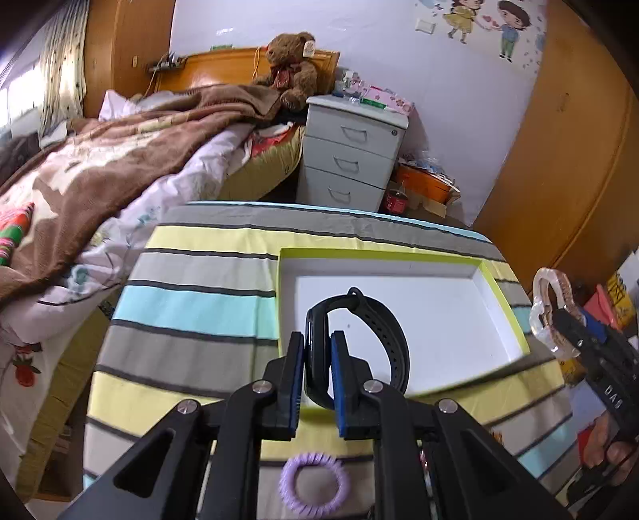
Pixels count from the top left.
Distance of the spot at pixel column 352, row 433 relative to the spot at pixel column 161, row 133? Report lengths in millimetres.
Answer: 1043 mm or so.
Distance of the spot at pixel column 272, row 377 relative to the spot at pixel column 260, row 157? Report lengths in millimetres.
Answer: 838 mm or so.
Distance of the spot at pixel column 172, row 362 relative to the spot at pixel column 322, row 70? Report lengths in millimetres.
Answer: 1389 mm or so.
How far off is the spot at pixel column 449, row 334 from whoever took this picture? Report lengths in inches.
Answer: The spot at pixel column 449, row 334 sits about 9.3 in away.
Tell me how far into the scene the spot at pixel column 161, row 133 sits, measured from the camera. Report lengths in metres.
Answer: 0.682 m or so.
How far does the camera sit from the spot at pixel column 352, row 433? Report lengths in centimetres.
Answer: About 6.2 cm from the camera.
